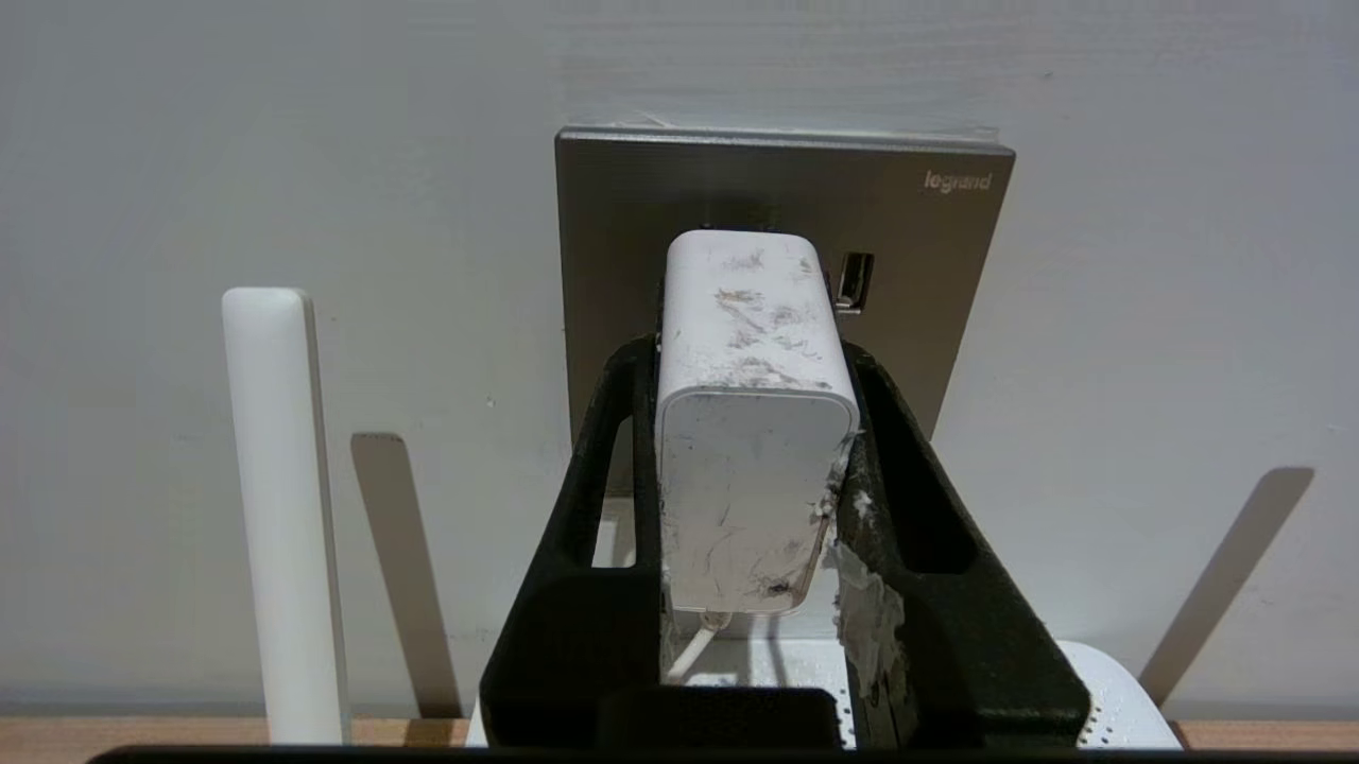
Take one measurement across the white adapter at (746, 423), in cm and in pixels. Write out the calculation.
Physical size ~ 2.8 cm
Endpoints: (655, 419), (858, 429)
Apparent size = sqrt((858 - 655)**2 + (429 - 419)**2) = 203 px
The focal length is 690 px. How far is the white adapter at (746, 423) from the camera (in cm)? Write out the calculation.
Distance = focal length * physical size / apparent size = 690 * 2.8 / 203 = 9.5 cm
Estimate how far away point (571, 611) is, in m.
0.074
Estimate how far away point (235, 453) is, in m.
0.169
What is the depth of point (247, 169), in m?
0.135
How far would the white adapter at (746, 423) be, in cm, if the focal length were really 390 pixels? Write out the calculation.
Distance = focal length * physical size / apparent size = 390 * 2.8 / 203 = 5.4 cm
